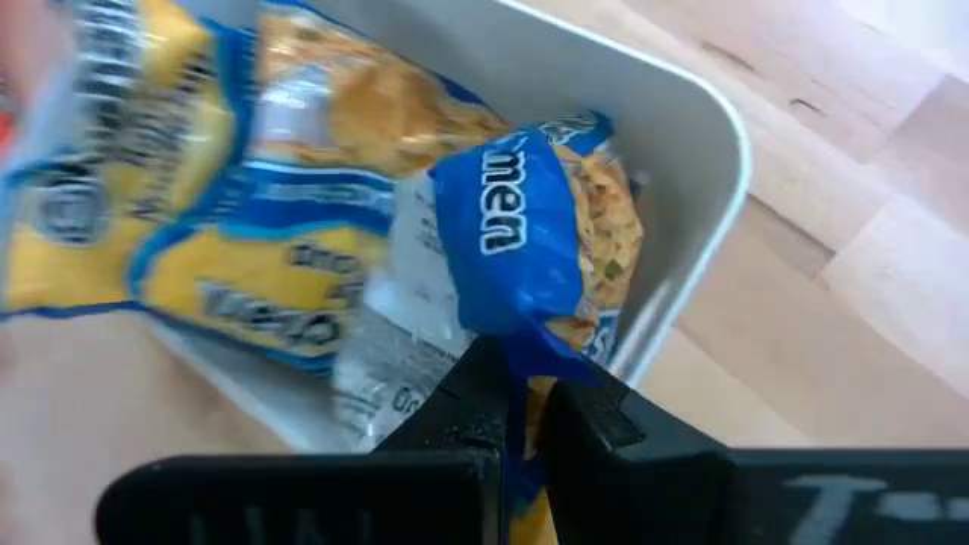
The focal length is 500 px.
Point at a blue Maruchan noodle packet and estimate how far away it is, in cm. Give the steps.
Location: (539, 227)
Edge pixels: (515, 132), (575, 372)
Size in the image = √((575 - 515)² + (372 - 132)²) = 247 px
Physical size ≈ 4.5 cm
Distance from the camera = focal length · physical size / size in the image = 500 · 4.5 / 247 = 9.1 cm
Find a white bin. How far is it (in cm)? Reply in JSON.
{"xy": [539, 67], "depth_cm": 14.4}
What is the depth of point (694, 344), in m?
0.18
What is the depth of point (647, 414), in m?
0.07
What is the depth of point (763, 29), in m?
0.19
